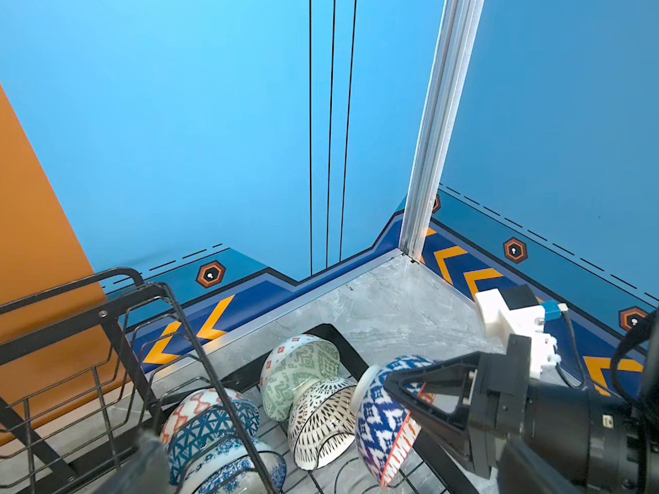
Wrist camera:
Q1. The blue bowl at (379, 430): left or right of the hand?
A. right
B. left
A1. A. right

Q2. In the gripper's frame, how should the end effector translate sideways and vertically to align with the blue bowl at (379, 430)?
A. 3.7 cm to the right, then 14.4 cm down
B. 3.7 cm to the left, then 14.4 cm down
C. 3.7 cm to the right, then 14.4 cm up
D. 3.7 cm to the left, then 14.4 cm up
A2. A. 3.7 cm to the right, then 14.4 cm down

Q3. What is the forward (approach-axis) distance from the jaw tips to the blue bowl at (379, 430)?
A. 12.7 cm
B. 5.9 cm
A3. A. 12.7 cm

